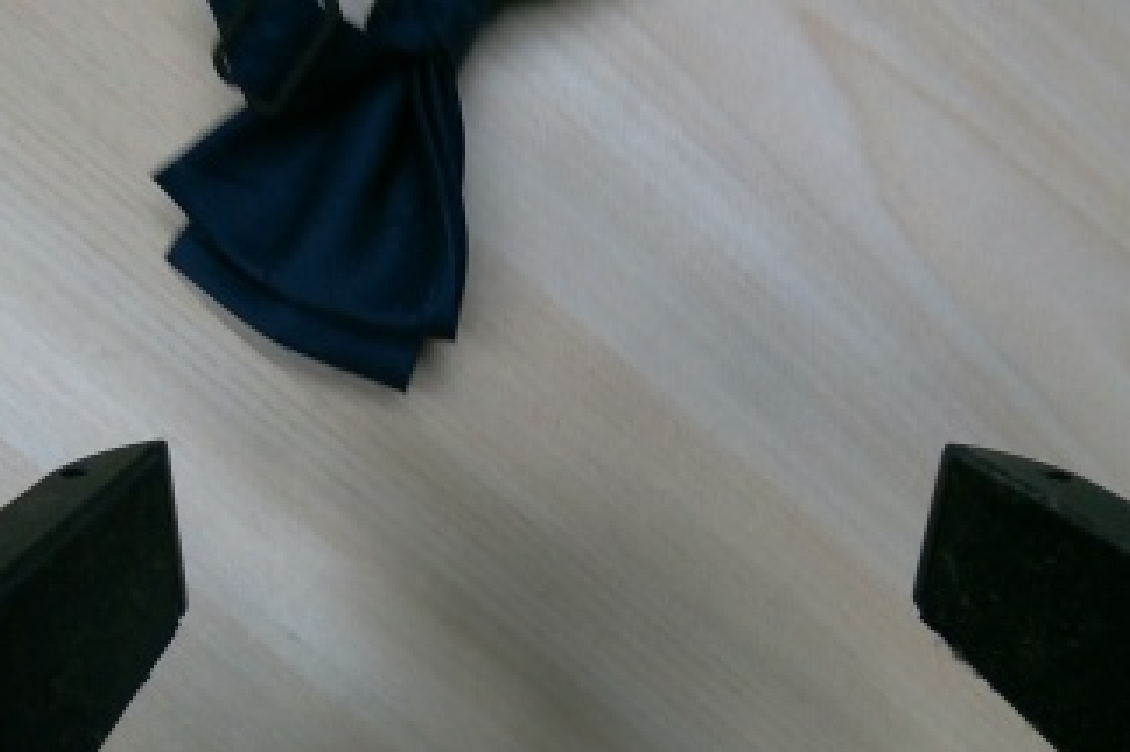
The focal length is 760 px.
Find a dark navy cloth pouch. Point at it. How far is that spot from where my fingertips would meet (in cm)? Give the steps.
Where the fingertips would meet: at (541, 463), depth: about 11.2 cm
Dark navy cloth pouch: at (316, 190), depth: about 13.1 cm
Forward = object depth - fingertip depth = 13.1 - 11.2 = 1.9 cm
Right of the fingertips: about -3.7 cm
Down from the fingertips: about -4.6 cm
Straight-line distance = sqrt(forward^2 + right^2 + down^2) = sqrt(1.9^2 + (-3.7)^2 + (-4.6)^2) = 6.2 cm
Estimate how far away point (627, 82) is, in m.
0.139
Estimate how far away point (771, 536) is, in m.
0.144
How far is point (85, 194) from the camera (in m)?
0.135
